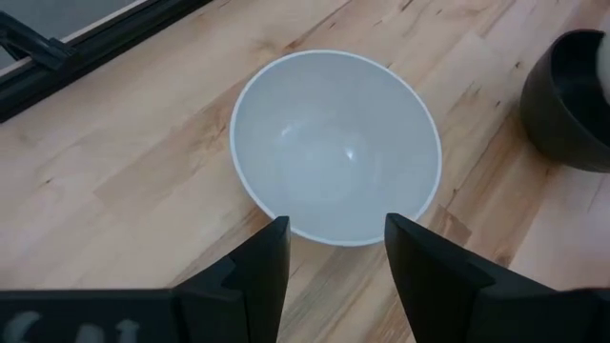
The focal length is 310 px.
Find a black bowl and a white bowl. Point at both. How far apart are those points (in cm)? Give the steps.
Black bowl: pixel (554, 131), depth ≈ 28.0 cm
White bowl: pixel (335, 142), depth ≈ 28.5 cm
Difference in the image plane ≈ 20.0 cm
Depth difference = 28.5 − 28.0 = 0.5 cm
Straight-line distance = √(difference in the image plane² + depth difference²) = √(20.0² + 0.5²) = 20.0 cm
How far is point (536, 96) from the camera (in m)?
0.29
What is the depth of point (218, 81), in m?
0.30
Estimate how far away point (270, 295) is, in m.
0.08
